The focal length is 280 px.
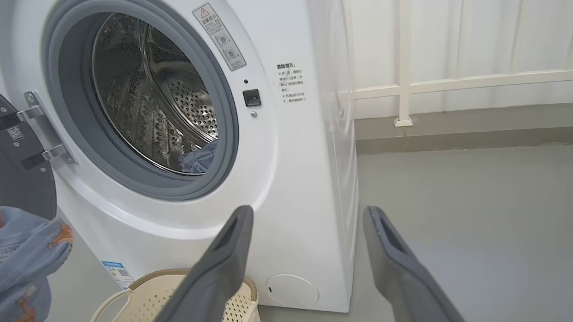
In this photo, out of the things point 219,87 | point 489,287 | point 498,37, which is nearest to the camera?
point 219,87

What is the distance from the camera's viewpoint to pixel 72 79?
435 mm

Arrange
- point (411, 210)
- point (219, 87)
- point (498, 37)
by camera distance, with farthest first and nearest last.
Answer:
point (498, 37) → point (411, 210) → point (219, 87)

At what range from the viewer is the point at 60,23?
37.0 cm

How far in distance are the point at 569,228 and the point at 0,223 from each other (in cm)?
95.2

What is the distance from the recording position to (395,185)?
86.9 cm

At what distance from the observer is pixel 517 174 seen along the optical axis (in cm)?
79.4

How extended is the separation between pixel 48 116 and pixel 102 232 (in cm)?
23.9

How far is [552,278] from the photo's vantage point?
48.0cm

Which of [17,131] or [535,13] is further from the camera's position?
[535,13]

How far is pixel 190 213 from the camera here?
489mm

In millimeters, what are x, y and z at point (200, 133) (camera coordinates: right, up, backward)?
(-213, 69, -701)

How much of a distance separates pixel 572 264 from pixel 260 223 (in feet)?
2.03

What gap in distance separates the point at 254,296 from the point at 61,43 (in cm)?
46.3

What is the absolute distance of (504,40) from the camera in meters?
0.88

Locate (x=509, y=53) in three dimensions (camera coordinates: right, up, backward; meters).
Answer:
(0.761, 0.368, -0.893)

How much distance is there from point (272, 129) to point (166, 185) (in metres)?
0.24

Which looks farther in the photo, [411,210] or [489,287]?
[411,210]

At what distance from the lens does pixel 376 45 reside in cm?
94.9

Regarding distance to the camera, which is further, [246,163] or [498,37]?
[498,37]

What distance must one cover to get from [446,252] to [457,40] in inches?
28.73

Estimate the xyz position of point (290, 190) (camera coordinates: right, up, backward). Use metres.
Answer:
(0.006, -0.041, -0.388)

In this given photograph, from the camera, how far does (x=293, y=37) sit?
29.5 centimetres
